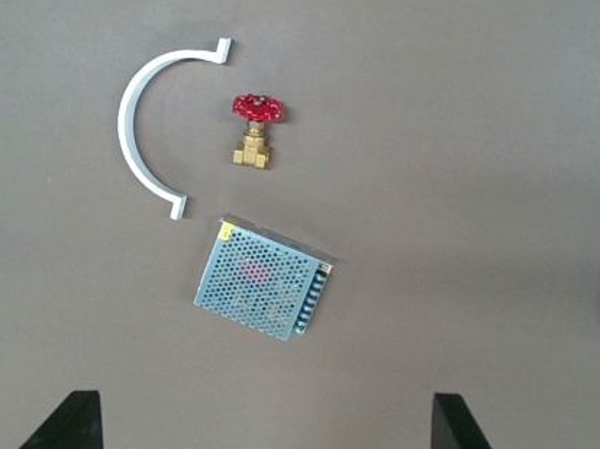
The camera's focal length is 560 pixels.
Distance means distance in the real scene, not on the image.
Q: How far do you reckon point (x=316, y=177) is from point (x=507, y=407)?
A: Going straight from point (x=316, y=177) to point (x=507, y=407) covers 341 millimeters.
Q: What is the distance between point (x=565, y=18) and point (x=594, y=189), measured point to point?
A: Measured point to point, point (x=565, y=18) and point (x=594, y=189) are 178 millimeters apart.
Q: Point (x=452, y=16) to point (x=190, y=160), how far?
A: distance from point (x=452, y=16) to point (x=190, y=160) is roughly 314 millimeters
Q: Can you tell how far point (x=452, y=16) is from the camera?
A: From where the picture was taken, point (x=452, y=16) is about 563 millimeters away.
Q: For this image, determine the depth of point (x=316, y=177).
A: Point (x=316, y=177) sits 609 millimeters from the camera.
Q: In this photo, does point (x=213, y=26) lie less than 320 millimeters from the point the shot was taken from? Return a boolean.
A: False
